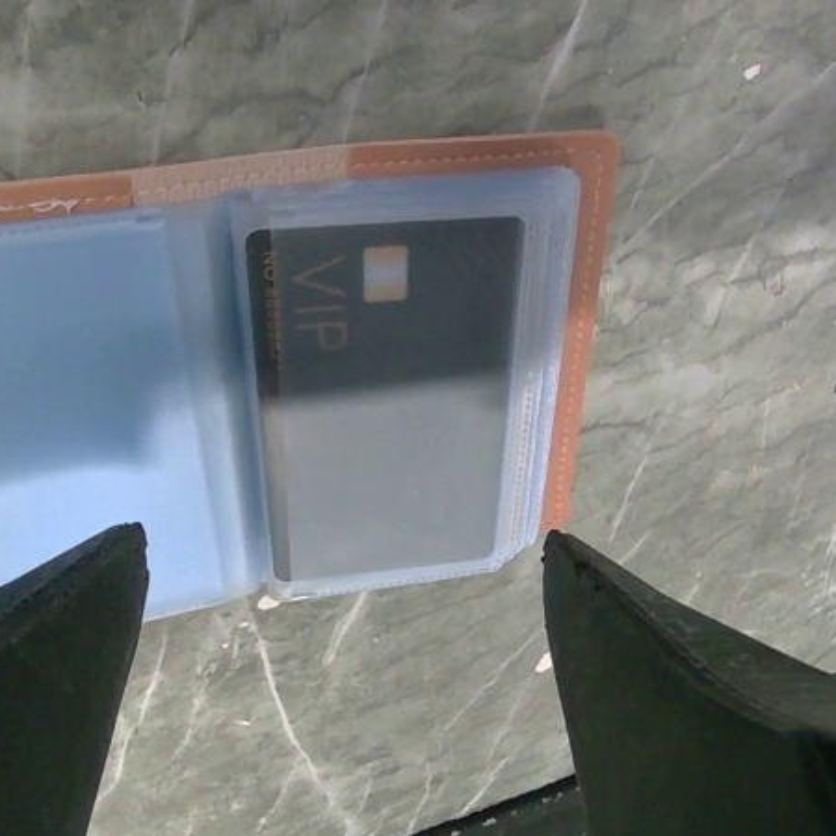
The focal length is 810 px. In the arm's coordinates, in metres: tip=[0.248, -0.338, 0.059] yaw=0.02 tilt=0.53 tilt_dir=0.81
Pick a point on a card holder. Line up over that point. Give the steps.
Card holder: at (36, 372)
Where the gripper would land: (294, 465)
Offset right in the image: about -0.047 m
Offset up in the image: about 0.027 m
Image right, in the arm's axes = (cos(yaw), sin(yaw)) = (cos(0.02), sin(0.02)) = (1.000, 0.020)
Image up, in the arm's axes = (-sin(yaw), cos(yaw)) = (-0.020, 1.000)
Move = offset right * image right + offset up * image up = -0.047 * (1.000, 0.020) + 0.027 * (-0.020, 1.000) = (-0.048, 0.026) m
New position = tip + move = (0.248, -0.338) + (-0.048, 0.026) = (0.200, -0.312) m
Distance to move = sqrt((-0.048)^2 + 0.026^2) = 0.055 m
Already lined up (within 0.02 m)? 0.055 >= 0.02, so no
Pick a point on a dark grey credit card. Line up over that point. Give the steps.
Dark grey credit card: at (389, 400)
Where the gripper would land: (294, 465)
Offset right in the image: about 0.020 m
Offset up in the image: about 0.014 m
Image right, in the arm's axes = (cos(yaw), sin(yaw)) = (cos(0.02), sin(0.02)) = (1.000, 0.020)
Image up, in the arm's axes = (-sin(yaw), cos(yaw)) = (-0.020, 1.000)
Move = offset right * image right + offset up * image up = 0.020 * (1.000, 0.020) + 0.014 * (-0.020, 1.000) = (0.020, 0.014) m
New position = tip + move = (0.248, -0.338) + (0.020, 0.014) = (0.268, -0.324) m
Distance to move = sqrt(0.020^2 + 0.014^2) = 0.024 m
Already lined up (within 0.02 m)? 0.024 >= 0.02, so no
